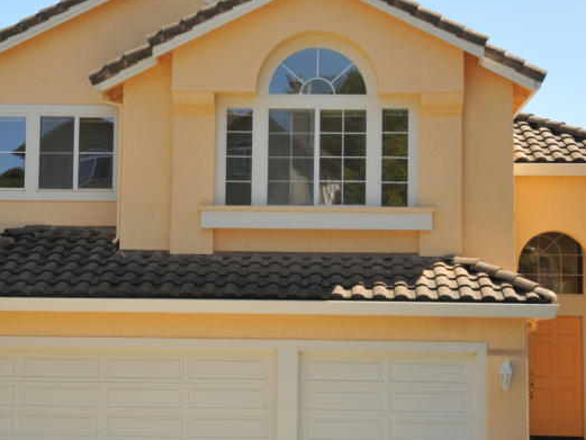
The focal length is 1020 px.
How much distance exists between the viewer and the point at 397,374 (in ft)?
46.0

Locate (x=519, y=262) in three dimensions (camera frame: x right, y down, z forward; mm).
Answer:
(3858, 727, 17566)

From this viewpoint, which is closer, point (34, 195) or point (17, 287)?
point (17, 287)

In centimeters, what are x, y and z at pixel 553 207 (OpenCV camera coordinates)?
(408, -20, 1610)

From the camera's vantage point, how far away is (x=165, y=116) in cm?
1518

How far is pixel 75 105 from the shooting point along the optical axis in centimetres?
1653

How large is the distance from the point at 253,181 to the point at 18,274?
142 inches

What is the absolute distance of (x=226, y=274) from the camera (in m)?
14.1

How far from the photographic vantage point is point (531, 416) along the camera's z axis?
17.3 metres

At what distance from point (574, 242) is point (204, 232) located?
6.72 metres

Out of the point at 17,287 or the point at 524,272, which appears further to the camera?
the point at 524,272

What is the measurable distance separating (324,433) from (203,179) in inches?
158

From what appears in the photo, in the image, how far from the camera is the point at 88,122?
16571 millimetres

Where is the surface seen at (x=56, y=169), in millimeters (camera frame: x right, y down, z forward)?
(-3813, -818, 16402)

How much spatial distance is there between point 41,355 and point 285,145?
4.58m

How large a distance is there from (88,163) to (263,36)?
12.2ft

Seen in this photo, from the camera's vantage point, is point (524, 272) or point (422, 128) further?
point (524, 272)

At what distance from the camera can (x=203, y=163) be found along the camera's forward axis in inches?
585

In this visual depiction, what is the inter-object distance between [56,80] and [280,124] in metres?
4.07

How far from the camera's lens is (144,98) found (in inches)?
597

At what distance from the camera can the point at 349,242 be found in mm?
15024
